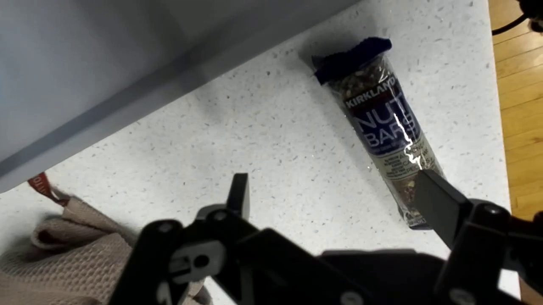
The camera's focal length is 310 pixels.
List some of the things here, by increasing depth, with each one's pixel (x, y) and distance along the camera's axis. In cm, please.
1. nut bar: [373, 98], 18.1 cm
2. gray plastic bin: [74, 73], 20.5 cm
3. brown cloth towel: [78, 256], 24.9 cm

